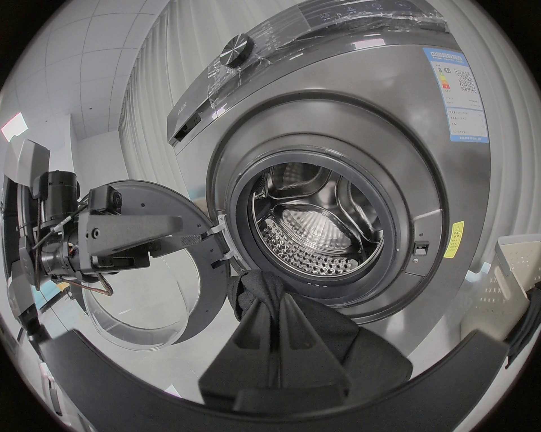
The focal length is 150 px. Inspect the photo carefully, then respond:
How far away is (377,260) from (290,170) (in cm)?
41.9

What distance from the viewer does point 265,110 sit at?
18.6 centimetres

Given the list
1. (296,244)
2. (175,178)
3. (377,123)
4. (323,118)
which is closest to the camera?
(377,123)

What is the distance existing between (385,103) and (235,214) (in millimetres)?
317

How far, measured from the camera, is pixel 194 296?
31.9cm

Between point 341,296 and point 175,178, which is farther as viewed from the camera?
point 175,178

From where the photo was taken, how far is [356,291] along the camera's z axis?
236 millimetres

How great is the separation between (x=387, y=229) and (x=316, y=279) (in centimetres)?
24.6

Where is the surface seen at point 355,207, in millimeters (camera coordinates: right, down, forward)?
(285, -26, 453)

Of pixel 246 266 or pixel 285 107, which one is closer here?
pixel 285 107

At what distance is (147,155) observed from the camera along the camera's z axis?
145.9 cm

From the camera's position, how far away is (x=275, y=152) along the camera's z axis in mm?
209

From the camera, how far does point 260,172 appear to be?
24.7 cm

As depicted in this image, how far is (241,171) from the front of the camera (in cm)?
25.7

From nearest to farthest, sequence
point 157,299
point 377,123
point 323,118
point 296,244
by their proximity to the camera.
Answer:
point 377,123 → point 323,118 → point 157,299 → point 296,244

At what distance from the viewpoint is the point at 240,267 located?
0.411 metres

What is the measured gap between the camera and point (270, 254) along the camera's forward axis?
41.3 cm

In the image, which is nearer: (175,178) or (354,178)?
(354,178)

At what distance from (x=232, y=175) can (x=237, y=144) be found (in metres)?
0.062

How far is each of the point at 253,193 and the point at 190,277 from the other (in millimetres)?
261

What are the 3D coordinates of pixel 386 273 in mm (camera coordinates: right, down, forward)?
(185, 92, 187)

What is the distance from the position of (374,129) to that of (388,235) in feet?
0.462

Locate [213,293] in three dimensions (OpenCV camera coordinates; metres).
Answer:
(-0.156, 0.210, 0.349)
